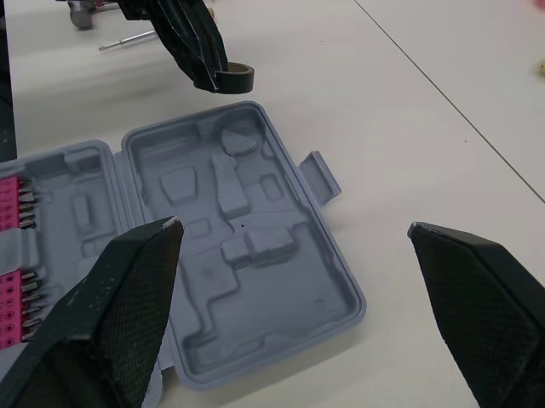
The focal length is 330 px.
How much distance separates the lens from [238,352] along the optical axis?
0.20 m

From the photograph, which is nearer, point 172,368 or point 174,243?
point 174,243

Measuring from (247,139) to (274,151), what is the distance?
2.7cm

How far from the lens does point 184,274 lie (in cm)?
21.7

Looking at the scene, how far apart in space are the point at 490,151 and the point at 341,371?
238mm

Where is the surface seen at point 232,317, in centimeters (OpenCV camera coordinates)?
(-2.6, 6.9, 21.1)

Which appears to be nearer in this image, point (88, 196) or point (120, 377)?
point (120, 377)

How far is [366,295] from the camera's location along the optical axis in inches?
9.00

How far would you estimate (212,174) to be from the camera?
261 mm

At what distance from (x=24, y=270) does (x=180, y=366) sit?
0.12 metres

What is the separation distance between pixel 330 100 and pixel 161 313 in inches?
11.10

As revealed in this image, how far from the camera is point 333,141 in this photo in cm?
29.4

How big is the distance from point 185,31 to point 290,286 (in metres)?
0.17

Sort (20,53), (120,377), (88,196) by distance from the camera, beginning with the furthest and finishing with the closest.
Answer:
(20,53), (88,196), (120,377)

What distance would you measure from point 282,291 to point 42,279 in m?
0.16

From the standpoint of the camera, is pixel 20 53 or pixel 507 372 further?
pixel 20 53

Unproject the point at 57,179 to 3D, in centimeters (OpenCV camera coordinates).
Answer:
(-16.6, -2.2, 25.5)

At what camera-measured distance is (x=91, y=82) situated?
1.045ft

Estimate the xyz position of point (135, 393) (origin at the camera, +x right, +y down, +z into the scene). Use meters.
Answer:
(-0.028, 0.038, 0.067)

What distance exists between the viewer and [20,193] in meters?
0.24

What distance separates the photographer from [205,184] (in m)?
0.26

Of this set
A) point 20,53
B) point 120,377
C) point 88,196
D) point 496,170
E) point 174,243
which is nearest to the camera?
point 120,377

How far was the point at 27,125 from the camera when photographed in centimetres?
28.9
